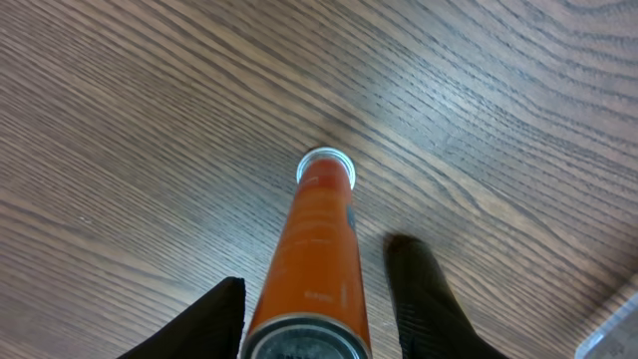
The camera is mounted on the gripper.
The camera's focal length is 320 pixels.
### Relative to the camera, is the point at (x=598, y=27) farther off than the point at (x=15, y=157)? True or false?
False.

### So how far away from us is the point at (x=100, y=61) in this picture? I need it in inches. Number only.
7.1

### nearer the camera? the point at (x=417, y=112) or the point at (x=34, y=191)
point at (x=417, y=112)

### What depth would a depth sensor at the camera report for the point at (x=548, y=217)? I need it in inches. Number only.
7.6

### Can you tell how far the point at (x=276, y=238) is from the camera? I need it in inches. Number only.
8.2

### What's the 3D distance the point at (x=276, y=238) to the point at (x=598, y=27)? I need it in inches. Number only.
8.2

